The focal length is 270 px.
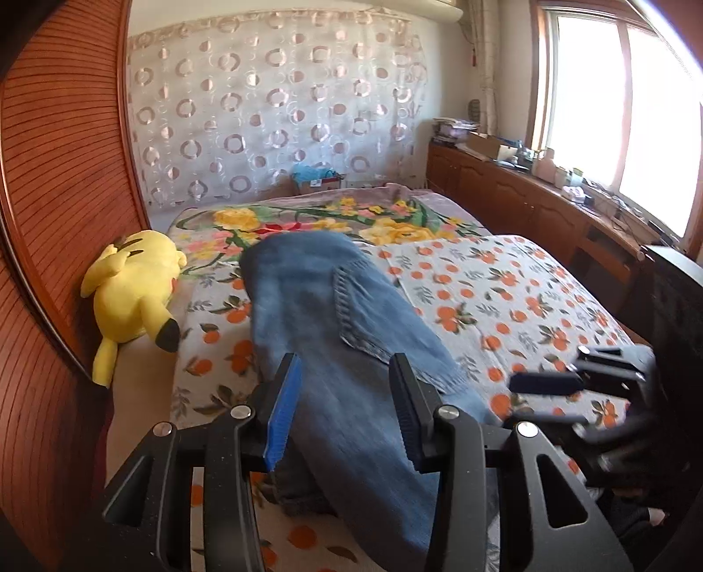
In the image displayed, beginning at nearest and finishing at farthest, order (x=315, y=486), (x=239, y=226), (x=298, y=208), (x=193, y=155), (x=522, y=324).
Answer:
(x=315, y=486) < (x=522, y=324) < (x=239, y=226) < (x=298, y=208) < (x=193, y=155)

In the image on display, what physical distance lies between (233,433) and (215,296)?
1.010 ft

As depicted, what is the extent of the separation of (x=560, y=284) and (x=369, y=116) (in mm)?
1936

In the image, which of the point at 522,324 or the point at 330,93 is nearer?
the point at 522,324

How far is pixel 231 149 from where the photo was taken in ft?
5.229

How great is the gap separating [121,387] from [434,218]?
4.444 feet

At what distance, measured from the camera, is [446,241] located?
47.0cm

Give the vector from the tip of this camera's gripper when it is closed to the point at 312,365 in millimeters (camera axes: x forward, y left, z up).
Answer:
(37, 21, -9)

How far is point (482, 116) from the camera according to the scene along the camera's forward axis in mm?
1639

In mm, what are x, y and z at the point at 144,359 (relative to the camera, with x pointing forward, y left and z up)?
(466, 446, -139)

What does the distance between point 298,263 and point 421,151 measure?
2.302 metres

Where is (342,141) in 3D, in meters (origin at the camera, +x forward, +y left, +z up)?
(1.843, 0.022, 1.190)

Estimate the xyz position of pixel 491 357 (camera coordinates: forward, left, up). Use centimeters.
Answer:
(27.1, -16.6, -7.0)

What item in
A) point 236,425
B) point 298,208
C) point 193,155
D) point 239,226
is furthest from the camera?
point 193,155

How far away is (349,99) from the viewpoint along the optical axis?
162.6cm

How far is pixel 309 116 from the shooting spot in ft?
5.401

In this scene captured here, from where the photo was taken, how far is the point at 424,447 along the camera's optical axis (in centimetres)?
6.5

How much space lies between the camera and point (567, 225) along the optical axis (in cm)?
107.0

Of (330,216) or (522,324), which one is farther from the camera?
(330,216)

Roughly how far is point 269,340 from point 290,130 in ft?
6.432

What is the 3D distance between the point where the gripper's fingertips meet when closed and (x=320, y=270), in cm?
11.0

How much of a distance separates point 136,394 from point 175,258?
0.421 meters

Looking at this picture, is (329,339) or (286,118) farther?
(286,118)

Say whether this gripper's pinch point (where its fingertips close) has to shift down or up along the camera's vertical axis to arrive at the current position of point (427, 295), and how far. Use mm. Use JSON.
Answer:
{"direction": "up", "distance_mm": 36}

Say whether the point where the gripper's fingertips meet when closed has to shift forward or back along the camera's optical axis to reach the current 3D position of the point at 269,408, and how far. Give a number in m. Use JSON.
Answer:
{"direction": "back", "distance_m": 0.052}

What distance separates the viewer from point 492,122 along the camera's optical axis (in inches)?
63.03

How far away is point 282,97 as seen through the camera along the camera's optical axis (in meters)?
1.487
